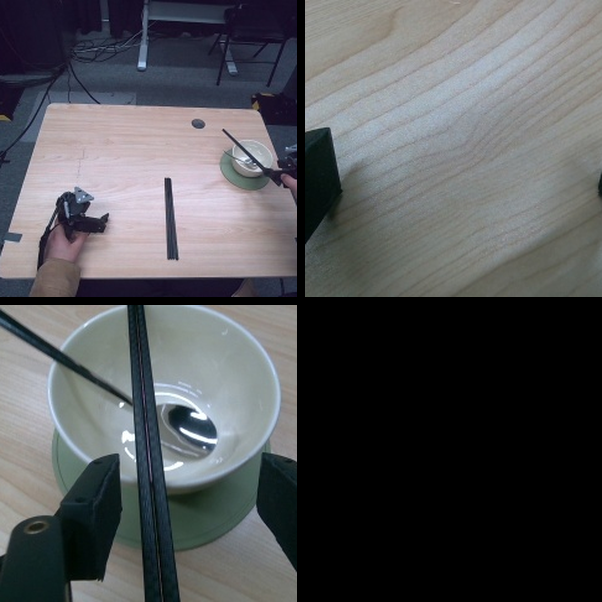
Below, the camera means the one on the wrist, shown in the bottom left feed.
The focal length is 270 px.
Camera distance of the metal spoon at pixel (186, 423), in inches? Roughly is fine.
7in

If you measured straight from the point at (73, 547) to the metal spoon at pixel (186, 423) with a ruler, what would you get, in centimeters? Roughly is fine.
12cm

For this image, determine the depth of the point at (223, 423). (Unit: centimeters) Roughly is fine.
18cm

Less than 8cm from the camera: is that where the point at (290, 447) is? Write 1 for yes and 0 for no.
0

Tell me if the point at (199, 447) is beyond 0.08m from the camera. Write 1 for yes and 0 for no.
1

